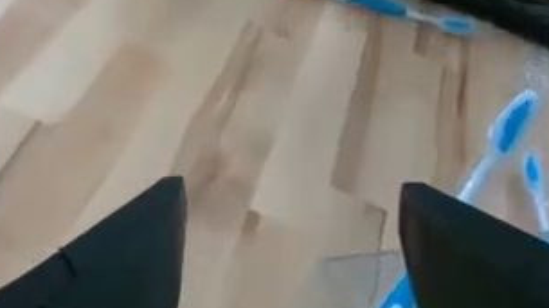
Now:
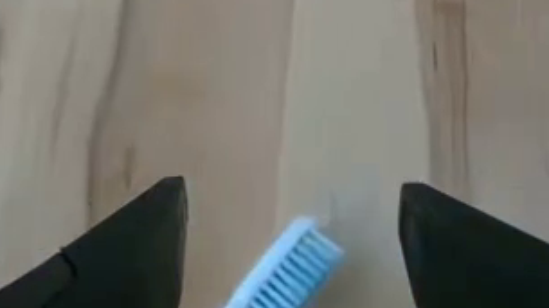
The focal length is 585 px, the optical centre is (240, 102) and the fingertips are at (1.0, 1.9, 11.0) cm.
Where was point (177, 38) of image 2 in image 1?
[10, 212]
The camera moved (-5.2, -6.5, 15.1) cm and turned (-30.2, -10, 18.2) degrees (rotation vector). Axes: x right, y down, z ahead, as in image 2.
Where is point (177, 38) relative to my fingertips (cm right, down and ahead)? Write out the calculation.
Same point in image 1: (10, 212)
Lens distortion: small
Without the rotation = (10, 212) rotated by (30.2, 10, -18.2) degrees = (114, -48)
Shift in y = -48 - 38 = -86 px
Pixels from centre = -48 - 102 = -150 px
Depth = (focal length * move down - pixels from centre * move ahead) / shift = (585 * (-6.5) - (-150) * 15.1) / (-86) = (-3802.5 - (-2265)) / (-86) = -1537.5 / (-86) = 17.9 cm
Right of the camera = (x - centre x) * depth / focal length = (177 - 240) * 17.9 / 585 = -1.9 cm
Down from the camera = (y - centre y) * depth / focal length = (38 - 102) * 17.9 / 585 = -2.0 cm
Offset = (right, down, depth) - fingertips = (-1.9, -2.0, 17.9) - (1.0, 1.9, 11.0) = (-2.9, -3.9, 6.9) cm
Would the fingertips close on that exact spot? no
